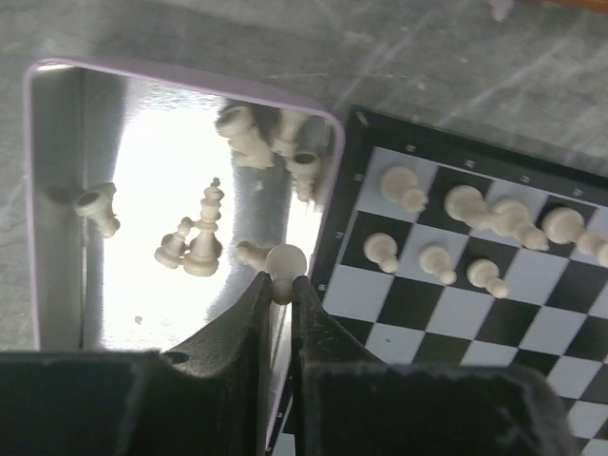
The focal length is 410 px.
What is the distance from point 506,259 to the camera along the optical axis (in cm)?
22.5

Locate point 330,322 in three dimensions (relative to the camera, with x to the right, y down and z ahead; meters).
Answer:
(0.006, 0.022, 0.095)

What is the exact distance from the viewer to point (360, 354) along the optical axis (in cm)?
7.6

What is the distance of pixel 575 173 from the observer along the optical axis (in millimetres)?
209

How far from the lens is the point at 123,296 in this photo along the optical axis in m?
0.231

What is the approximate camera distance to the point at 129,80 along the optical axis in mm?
187

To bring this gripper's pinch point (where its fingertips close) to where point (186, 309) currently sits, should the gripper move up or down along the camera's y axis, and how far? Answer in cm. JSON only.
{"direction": "down", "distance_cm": 2.9}

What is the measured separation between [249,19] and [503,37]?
0.120 meters

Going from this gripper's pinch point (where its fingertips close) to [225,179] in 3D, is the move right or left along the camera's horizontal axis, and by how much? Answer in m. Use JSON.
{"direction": "left", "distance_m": 0.033}

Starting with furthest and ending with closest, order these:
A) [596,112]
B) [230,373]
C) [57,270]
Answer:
[596,112], [57,270], [230,373]

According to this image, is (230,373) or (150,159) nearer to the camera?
(230,373)

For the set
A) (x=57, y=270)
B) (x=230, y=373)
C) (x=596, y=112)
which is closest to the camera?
(x=230, y=373)

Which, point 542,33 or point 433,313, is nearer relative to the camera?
point 542,33

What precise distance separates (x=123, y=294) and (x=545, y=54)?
0.254 m

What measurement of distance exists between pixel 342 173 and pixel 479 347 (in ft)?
0.464

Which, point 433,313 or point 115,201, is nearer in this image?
point 115,201

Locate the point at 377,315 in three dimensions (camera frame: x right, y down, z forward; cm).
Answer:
(4.2, 5.0, 23.3)

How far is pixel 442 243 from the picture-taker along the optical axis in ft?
0.714

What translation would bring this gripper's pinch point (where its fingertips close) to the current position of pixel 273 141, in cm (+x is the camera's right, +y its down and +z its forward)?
(-0.8, -5.9, 4.5)

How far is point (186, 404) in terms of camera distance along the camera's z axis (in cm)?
4.5

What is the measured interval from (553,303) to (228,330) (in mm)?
222

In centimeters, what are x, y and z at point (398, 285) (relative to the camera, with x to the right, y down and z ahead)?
(5.2, 3.2, 22.6)

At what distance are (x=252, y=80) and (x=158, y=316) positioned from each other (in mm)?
143

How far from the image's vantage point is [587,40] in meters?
0.198

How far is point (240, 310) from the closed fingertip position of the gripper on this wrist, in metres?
0.046

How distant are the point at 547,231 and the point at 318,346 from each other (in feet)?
0.600

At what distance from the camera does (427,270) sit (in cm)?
21.8
